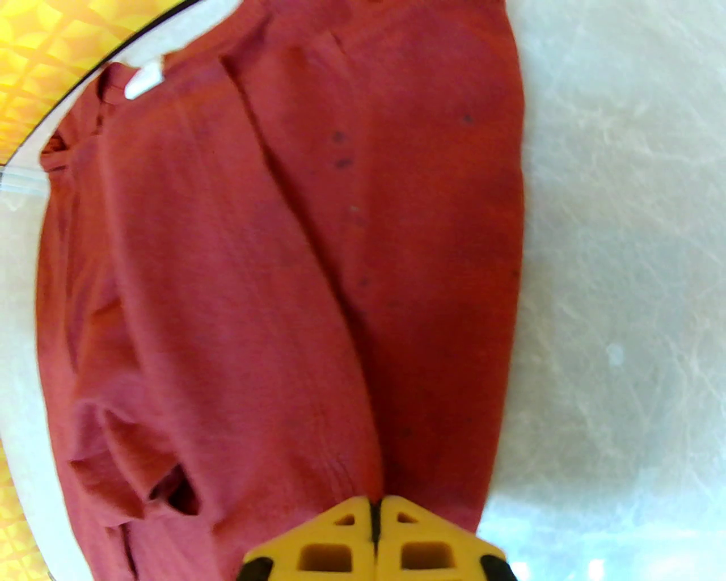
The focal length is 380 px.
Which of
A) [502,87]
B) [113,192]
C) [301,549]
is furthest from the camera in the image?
[113,192]

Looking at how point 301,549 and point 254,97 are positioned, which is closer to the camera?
point 301,549

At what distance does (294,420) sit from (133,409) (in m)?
0.072

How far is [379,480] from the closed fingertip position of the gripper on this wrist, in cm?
0.6

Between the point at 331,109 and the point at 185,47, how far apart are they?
101mm

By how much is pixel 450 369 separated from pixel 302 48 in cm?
11.3

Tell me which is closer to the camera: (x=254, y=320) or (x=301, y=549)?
(x=301, y=549)

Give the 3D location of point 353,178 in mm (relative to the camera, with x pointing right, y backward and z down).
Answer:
(-2, -99, -35)

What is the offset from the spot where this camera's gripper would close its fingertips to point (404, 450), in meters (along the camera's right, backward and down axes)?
(0.009, -0.005, -0.012)

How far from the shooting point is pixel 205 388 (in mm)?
110

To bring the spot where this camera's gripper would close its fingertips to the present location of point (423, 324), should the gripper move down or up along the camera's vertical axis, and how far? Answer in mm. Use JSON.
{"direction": "up", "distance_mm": 45}

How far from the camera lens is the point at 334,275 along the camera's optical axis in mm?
101

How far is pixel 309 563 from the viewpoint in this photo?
0.067 m

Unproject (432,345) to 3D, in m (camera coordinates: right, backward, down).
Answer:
(0.017, -0.093, 0.009)

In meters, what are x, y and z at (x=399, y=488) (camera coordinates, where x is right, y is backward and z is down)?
(0.010, -0.095, 0.049)

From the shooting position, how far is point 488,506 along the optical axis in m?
0.096

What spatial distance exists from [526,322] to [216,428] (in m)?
0.097

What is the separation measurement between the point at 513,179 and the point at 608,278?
0.036 m

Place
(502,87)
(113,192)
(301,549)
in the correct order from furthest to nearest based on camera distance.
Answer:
(113,192)
(502,87)
(301,549)

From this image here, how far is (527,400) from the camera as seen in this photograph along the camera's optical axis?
0.302 ft

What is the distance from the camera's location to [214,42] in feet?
0.394

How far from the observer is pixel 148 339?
10.9 centimetres

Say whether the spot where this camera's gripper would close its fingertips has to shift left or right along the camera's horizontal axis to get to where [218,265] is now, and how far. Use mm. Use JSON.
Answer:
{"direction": "left", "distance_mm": 46}

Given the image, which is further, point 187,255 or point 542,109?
point 187,255

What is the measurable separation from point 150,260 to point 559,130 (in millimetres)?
130

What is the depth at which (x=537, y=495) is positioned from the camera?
91 millimetres

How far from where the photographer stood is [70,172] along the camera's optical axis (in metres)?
0.165
